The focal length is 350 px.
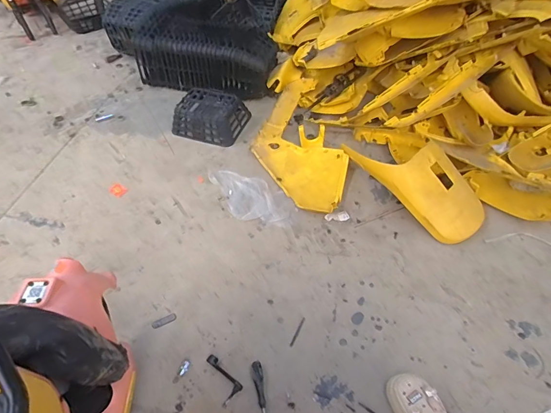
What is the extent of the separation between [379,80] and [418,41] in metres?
0.289

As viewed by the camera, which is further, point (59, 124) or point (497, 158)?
point (59, 124)

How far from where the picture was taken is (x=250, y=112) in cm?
175.6

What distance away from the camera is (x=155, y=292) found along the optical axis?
113.0cm

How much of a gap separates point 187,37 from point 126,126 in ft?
1.687

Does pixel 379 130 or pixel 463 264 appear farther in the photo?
pixel 379 130

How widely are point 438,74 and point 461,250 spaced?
781mm

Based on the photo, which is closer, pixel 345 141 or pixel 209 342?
pixel 209 342

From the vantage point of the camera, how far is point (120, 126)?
172.6 centimetres

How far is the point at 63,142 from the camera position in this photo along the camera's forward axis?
1.650 m

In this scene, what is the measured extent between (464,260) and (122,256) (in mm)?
1154

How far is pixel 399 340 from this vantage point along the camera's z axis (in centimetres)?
98.7

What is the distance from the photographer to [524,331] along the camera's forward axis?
985mm

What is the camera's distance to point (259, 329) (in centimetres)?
103.2

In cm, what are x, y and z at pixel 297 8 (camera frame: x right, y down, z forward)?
(13.6, -116.6, 209.0)

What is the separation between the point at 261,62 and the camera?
1.650 metres

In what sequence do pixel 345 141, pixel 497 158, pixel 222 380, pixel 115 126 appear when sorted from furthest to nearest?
1. pixel 115 126
2. pixel 345 141
3. pixel 497 158
4. pixel 222 380

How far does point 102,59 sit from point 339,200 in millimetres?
1719

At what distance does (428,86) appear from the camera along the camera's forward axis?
1.473 m

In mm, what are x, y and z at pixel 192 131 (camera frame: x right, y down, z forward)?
(-368, -334, 1609)

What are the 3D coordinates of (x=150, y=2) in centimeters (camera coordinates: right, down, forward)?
(-68.0, -111.9, 199.8)

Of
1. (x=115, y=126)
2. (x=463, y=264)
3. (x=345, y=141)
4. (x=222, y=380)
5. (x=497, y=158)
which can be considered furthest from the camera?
(x=115, y=126)

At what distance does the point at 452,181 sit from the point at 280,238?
2.123ft
